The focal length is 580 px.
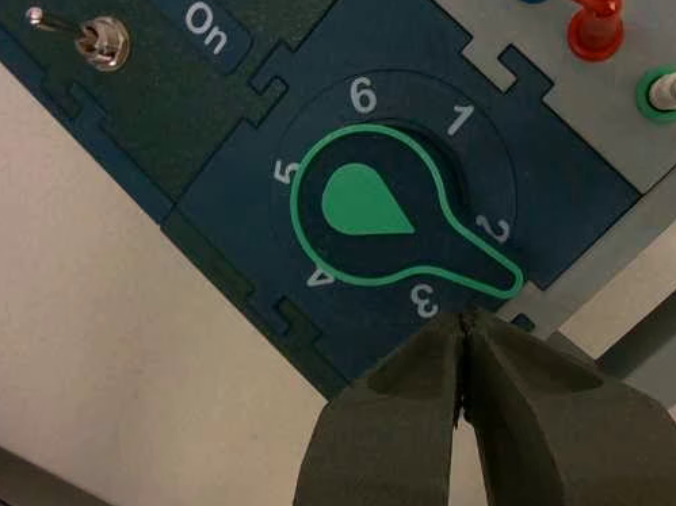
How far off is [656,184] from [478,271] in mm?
52

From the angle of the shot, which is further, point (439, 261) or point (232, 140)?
point (232, 140)

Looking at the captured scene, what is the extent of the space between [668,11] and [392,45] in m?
0.072

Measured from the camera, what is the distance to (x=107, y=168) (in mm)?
199

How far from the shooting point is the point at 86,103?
197mm

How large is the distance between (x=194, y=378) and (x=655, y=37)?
0.858 ft

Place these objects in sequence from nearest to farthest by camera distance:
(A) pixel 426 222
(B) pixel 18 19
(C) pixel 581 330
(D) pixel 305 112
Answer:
(A) pixel 426 222, (D) pixel 305 112, (B) pixel 18 19, (C) pixel 581 330

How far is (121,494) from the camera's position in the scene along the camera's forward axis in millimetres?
342

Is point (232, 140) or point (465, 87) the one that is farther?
point (232, 140)

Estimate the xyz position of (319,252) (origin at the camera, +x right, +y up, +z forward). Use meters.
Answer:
(-0.004, 0.000, 0.154)

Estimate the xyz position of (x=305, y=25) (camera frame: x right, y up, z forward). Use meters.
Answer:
(-0.009, 0.066, 0.165)

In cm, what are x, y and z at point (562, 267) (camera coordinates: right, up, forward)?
(6.1, -0.4, 15.0)

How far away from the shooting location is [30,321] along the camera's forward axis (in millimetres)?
342

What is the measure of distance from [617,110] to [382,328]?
9.0cm

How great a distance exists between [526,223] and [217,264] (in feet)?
0.316

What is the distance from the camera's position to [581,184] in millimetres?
145

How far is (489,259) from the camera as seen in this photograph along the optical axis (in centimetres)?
15.5

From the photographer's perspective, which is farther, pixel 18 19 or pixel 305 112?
pixel 18 19

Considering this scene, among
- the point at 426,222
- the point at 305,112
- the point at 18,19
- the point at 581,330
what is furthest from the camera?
the point at 581,330

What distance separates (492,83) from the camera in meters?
0.149

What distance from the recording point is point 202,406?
0.312 metres

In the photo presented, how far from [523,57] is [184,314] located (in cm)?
21.8

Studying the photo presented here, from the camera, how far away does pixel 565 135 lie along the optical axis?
0.144 meters
